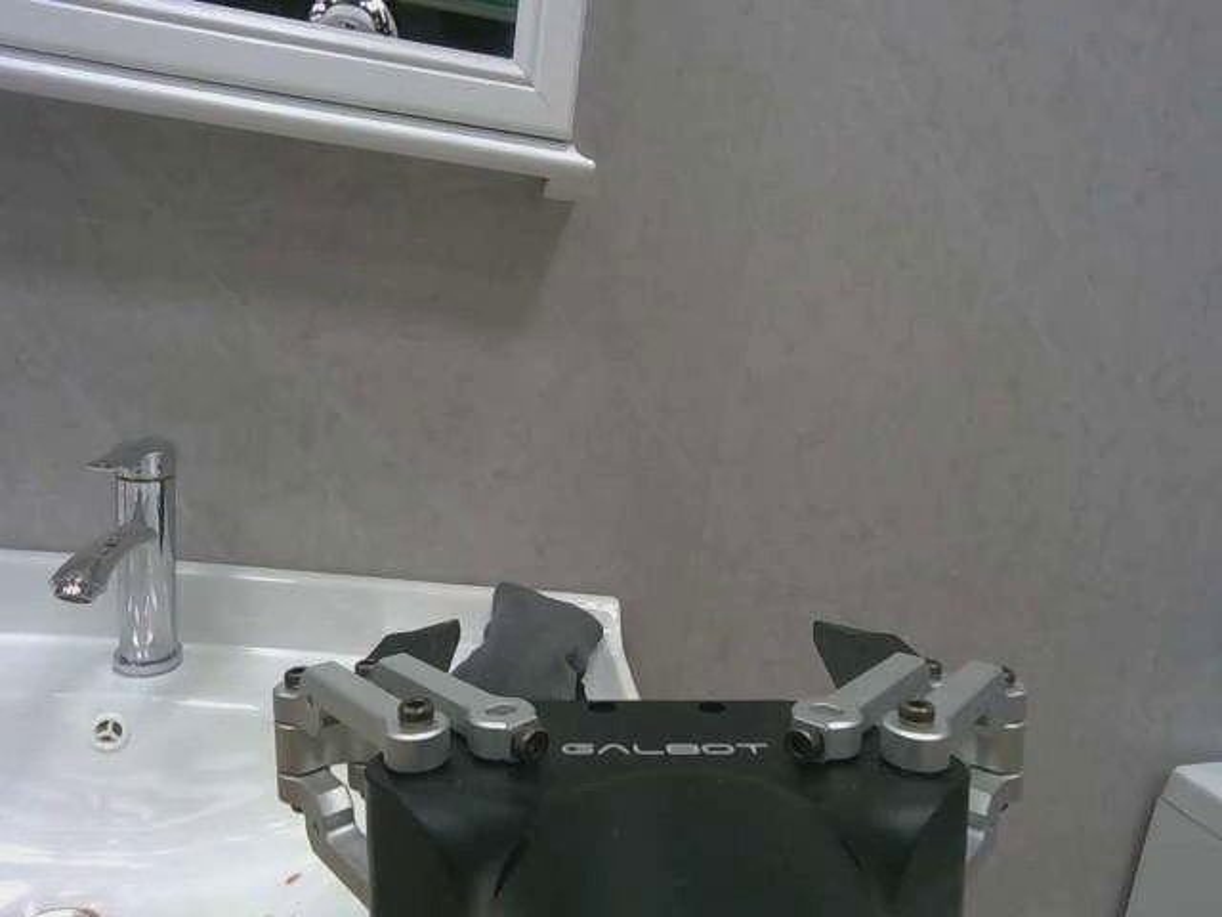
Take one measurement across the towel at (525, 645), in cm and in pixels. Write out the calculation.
Physical span ≈ 8.9 cm
Edges: (483, 631), (586, 667)
Span in pixels = √((586 - 483)² + (667 - 631)²) = 109 px
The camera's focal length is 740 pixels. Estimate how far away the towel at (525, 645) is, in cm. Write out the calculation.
Distance = focal length · physical span / span in pixels = 740 · 8.9 / 109 = 60.4 cm
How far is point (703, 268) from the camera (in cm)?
64.0
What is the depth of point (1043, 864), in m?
0.80
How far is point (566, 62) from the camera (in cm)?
50.5
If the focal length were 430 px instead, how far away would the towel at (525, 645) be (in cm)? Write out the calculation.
Distance = focal length · physical span / span in pixels = 430 · 8.9 / 109 = 35.1 cm
